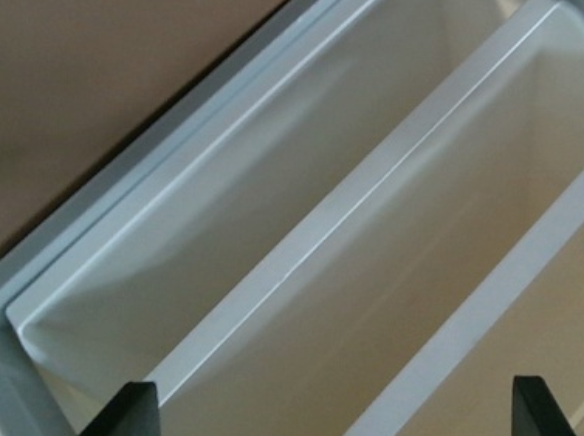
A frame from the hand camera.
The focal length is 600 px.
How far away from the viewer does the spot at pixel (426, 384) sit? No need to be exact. 0.19 m.
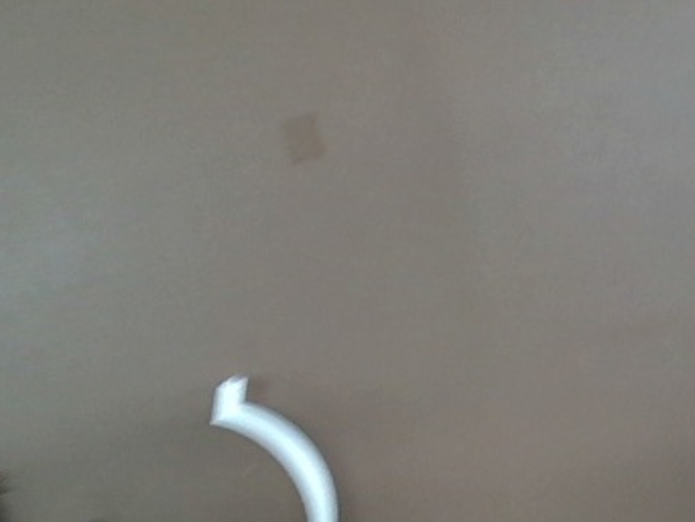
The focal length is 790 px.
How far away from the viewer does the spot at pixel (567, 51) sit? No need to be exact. 0.50 m.
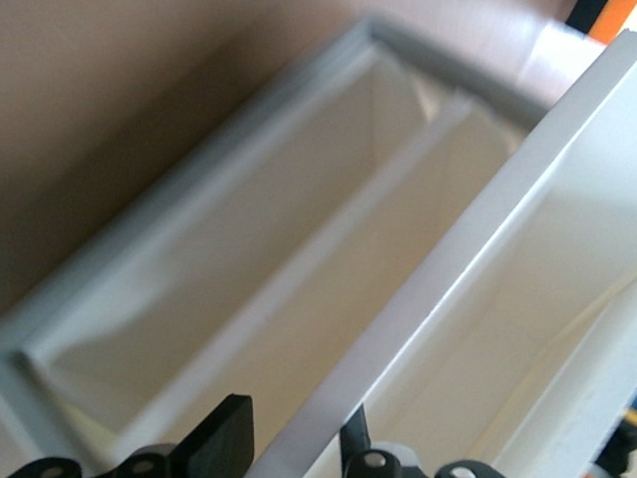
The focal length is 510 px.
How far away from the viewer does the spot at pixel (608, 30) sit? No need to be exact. 0.63 m.
